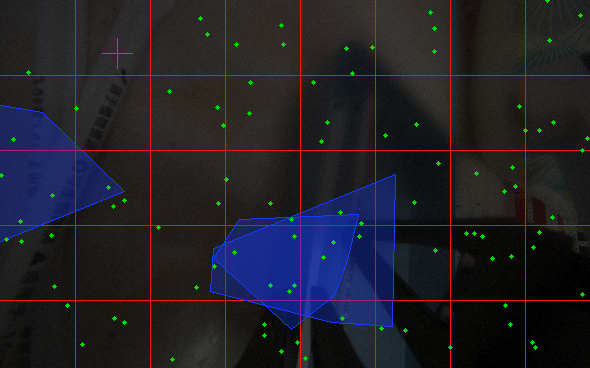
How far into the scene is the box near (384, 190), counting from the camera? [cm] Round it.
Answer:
20 cm
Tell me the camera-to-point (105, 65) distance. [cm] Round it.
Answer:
9 cm
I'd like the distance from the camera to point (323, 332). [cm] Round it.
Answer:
7 cm
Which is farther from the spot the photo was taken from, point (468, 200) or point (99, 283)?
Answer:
Point (468, 200)
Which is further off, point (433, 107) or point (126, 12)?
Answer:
Point (433, 107)
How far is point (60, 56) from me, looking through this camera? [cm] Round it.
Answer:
8 cm
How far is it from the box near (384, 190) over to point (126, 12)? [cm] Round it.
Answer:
21 cm
